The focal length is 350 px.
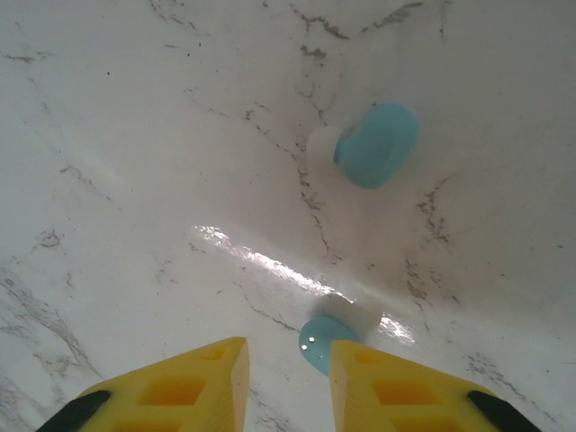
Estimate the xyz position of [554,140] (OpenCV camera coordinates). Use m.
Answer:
(0.061, -0.017, 0.080)

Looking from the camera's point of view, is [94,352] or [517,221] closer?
[517,221]

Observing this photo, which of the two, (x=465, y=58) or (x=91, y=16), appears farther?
(x=91, y=16)

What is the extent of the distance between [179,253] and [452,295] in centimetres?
9.1

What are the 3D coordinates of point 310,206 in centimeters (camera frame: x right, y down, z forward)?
(0.6, -0.3, 10.5)

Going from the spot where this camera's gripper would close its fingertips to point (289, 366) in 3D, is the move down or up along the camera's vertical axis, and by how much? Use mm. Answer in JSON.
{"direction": "down", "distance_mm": 20}

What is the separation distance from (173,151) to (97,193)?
0.132 feet

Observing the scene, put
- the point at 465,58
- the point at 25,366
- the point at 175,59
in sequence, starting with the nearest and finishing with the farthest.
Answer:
the point at 465,58, the point at 175,59, the point at 25,366

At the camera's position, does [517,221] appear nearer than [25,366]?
Yes

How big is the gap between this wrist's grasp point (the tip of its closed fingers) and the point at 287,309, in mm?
28

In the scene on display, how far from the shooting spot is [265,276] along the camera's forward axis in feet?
0.390

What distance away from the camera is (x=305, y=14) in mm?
88

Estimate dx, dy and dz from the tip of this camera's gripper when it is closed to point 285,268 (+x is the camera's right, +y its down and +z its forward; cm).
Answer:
(-0.2, -1.8, 2.2)

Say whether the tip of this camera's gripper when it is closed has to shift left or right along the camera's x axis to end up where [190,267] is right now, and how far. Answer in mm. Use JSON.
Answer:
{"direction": "left", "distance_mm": 37}

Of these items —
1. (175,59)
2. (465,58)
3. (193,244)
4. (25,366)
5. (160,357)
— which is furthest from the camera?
(25,366)

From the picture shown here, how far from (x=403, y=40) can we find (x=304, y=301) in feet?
0.266

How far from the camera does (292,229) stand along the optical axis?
4.31 inches

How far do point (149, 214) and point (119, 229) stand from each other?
1.8cm

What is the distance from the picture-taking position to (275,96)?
9.7cm

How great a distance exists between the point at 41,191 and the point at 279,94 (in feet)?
0.358

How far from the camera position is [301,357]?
0.126 m

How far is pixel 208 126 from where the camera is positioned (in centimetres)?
10.7

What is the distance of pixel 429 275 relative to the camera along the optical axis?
0.329 ft

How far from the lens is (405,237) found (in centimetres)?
9.9

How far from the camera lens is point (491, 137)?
0.275 ft

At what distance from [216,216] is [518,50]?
0.303ft

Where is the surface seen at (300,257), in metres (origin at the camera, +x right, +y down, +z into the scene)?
(0.003, 0.013, 0.112)
